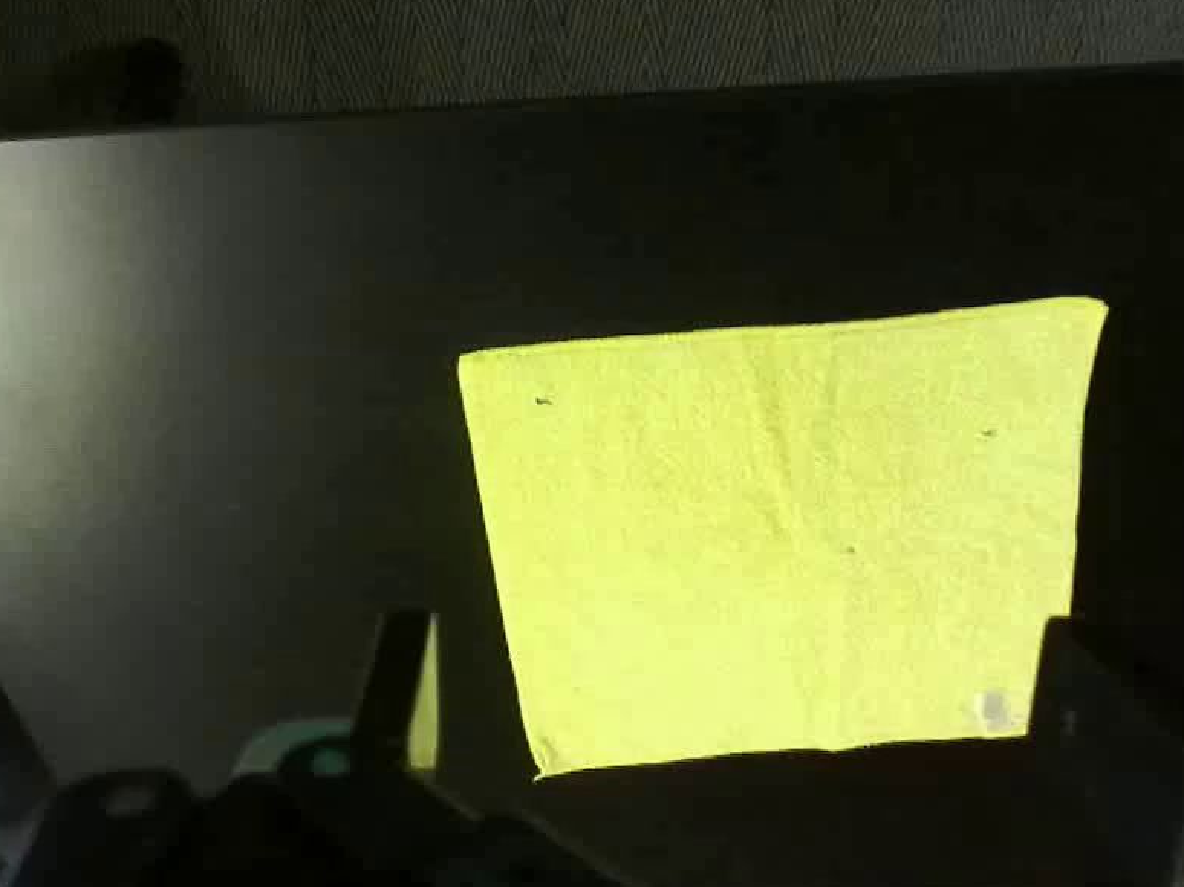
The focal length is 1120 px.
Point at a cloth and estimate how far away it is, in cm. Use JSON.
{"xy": [783, 493], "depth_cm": 67.8}
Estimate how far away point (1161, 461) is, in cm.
67.0
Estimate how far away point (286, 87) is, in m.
1.35
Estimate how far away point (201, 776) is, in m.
0.79
